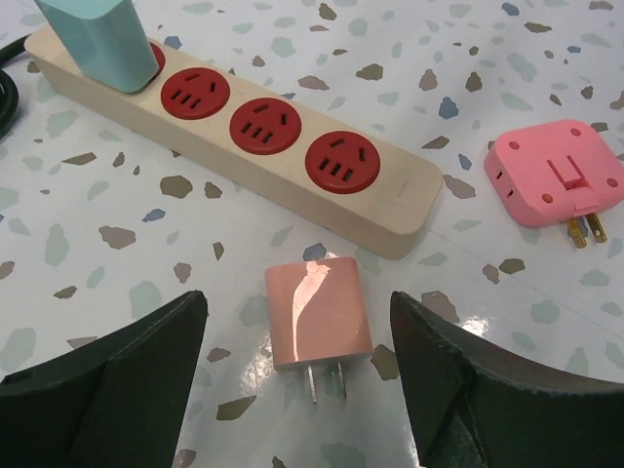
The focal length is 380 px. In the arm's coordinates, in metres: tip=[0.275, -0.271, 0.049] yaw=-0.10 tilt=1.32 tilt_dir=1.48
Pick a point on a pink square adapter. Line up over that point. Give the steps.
Pink square adapter: at (317, 311)
Spot straight below the gripper: (298, 307)
Offset right in the picture ≈ 0.008 m
Offset up in the picture ≈ -0.002 m
Picture right, in the arm's axes = (cos(yaw), sin(yaw)) = (cos(-0.10), sin(-0.10)) = (0.995, -0.100)
Picture up, in the arm's axes = (-sin(yaw), cos(yaw)) = (0.100, 0.995)
Move = offset right * picture right + offset up * picture up = 0.008 * (0.995, -0.100) + (-0.002) * (0.100, 0.995) = (0.008, -0.003) m
Goal = tip + move = (0.275, -0.271) + (0.008, -0.003) = (0.283, -0.274) m
Length of the move = sqrt(0.008^2 + (-0.003)^2) = 0.009 m
Lined up already (within 0.02 m)? 0.009 < 0.02, so yes
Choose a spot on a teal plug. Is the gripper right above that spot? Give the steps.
Teal plug: at (100, 33)
Spot straight below the gripper: (298, 307)
Offset right in the picture ≈ -0.089 m
Offset up in the picture ≈ 0.112 m
Picture right, in the arm's axes = (cos(yaw), sin(yaw)) = (cos(-0.10), sin(-0.10)) = (0.995, -0.100)
Picture up, in the arm's axes = (-sin(yaw), cos(yaw)) = (0.100, 0.995)
Move = offset right * picture right + offset up * picture up = -0.089 * (0.995, -0.100) + 0.112 * (0.100, 0.995) = (-0.077, 0.120) m
Goal = tip + move = (0.275, -0.271) + (-0.077, 0.120) = (0.198, -0.151) m
Length of the move = sqrt((-0.077)^2 + 0.120^2) = 0.143 m
Lined up (within 0.02 m)? 0.143 >= 0.02, so no
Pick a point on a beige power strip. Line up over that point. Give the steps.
Beige power strip: at (382, 216)
Spot straight below the gripper: (298, 307)
Offset right in the picture ≈ 0.038 m
Offset up in the picture ≈ 0.042 m
Picture right, in the arm's axes = (cos(yaw), sin(yaw)) = (cos(-0.10), sin(-0.10)) = (0.995, -0.100)
Picture up, in the arm's axes = (-sin(yaw), cos(yaw)) = (0.100, 0.995)
Move = offset right * picture right + offset up * picture up = 0.038 * (0.995, -0.100) + 0.042 * (0.100, 0.995) = (0.042, 0.038) m
Goal = tip + move = (0.275, -0.271) + (0.042, 0.038) = (0.317, -0.233) m
Length of the move = sqrt(0.042^2 + 0.038^2) = 0.057 m
Lined up already (within 0.02 m)? 0.057 >= 0.02, so no
